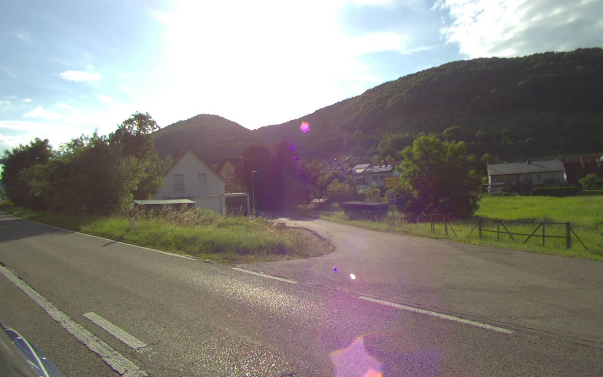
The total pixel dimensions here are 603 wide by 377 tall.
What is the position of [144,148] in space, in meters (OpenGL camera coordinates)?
(-12.64, 3.17, -27.37)

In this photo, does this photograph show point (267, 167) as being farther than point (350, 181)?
No

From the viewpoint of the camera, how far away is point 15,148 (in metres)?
44.5

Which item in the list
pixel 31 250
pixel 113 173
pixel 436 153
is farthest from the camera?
pixel 436 153

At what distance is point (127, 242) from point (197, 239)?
2266mm

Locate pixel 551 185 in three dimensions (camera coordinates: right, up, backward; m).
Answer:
(58.09, 0.61, -78.05)

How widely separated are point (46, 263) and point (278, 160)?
40.9 m

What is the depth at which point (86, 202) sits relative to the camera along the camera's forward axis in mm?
19558

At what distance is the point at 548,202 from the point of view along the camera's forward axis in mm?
52613

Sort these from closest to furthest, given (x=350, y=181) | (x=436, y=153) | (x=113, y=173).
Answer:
(x=113, y=173) → (x=436, y=153) → (x=350, y=181)

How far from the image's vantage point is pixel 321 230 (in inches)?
791

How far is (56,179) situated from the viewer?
2446 cm

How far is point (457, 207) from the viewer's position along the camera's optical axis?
33.9m

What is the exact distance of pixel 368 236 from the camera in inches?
615

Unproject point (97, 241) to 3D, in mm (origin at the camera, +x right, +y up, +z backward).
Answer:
(-6277, -1572, -10501)

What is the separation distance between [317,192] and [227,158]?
32.9 meters

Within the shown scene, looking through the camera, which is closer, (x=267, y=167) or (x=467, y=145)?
(x=467, y=145)

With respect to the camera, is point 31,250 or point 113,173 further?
point 113,173

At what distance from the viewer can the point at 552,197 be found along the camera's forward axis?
196 ft

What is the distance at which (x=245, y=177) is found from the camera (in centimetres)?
5023

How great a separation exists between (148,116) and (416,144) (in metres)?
26.3

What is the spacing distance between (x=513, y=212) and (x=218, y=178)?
3608 centimetres

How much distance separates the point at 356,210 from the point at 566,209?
26.7 m
